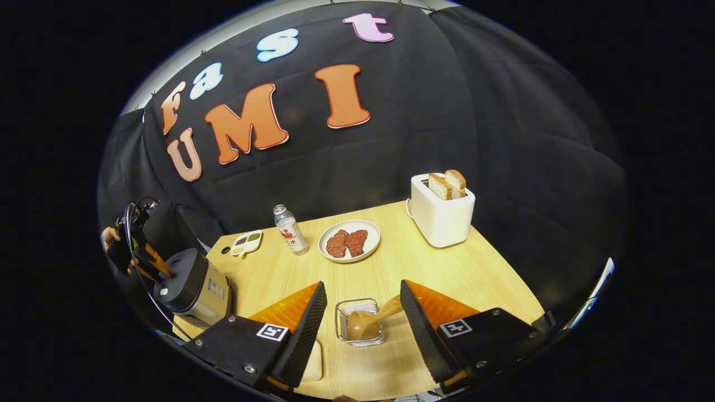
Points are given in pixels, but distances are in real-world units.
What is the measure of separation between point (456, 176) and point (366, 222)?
13.24 inches

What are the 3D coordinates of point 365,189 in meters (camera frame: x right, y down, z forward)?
(0.028, -0.074, 0.760)

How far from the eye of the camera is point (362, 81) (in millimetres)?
523

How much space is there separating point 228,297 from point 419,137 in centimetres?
92.1

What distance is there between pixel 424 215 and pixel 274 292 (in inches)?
19.36

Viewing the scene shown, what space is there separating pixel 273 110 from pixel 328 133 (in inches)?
9.66

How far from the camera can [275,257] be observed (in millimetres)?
565

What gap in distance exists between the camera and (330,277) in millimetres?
446

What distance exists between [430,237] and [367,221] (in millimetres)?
230

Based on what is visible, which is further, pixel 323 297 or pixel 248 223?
pixel 248 223

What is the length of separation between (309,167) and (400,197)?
1.384ft

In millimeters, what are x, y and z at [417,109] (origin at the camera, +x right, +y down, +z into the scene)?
(232, -430, 592)

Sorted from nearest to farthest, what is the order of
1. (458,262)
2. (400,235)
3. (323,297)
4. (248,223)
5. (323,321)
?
(323,297)
(323,321)
(458,262)
(400,235)
(248,223)

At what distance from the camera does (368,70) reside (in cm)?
49.9

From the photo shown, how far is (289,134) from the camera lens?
0.605 meters

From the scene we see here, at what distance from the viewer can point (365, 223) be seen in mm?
611

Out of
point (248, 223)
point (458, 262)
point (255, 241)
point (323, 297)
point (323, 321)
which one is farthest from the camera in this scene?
point (248, 223)

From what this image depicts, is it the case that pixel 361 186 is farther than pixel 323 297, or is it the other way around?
pixel 361 186

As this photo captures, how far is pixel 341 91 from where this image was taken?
53.9cm

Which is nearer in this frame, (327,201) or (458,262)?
(458,262)

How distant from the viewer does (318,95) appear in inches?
21.13

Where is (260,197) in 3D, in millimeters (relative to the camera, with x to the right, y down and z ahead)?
(-448, -39, 727)

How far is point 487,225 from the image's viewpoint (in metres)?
0.722
